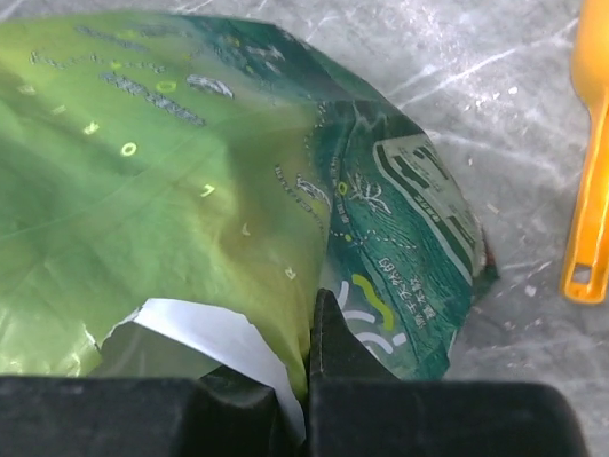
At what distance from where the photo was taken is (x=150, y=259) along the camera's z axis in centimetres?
9.4

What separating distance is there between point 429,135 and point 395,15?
8.4cm

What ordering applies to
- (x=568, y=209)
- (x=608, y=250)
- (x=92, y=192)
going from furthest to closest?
(x=568, y=209) → (x=608, y=250) → (x=92, y=192)

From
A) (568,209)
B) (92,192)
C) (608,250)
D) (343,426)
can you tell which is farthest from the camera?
(568,209)

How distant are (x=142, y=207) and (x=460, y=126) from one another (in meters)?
0.24

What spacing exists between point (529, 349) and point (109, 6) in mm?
427

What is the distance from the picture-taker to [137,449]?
3.1 centimetres

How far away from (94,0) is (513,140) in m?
0.36

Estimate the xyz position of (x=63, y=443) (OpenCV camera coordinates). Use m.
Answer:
(-0.017, 0.015, 0.032)

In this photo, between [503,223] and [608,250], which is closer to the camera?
[608,250]

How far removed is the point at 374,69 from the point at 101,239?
0.843 feet

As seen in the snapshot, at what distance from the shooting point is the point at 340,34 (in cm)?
31.7

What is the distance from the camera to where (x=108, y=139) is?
11.4 centimetres

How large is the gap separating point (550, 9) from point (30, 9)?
439 mm

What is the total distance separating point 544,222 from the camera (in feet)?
0.90

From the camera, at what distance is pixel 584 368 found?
0.894 ft

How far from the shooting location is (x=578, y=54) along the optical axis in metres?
0.24

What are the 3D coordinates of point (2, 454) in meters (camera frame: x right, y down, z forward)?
(-0.021, 0.015, 0.031)

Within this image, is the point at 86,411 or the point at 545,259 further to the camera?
the point at 545,259

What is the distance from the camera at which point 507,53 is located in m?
0.28

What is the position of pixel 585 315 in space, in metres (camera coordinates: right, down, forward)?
(0.177, 0.055, 0.270)

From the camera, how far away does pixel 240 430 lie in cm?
4.6
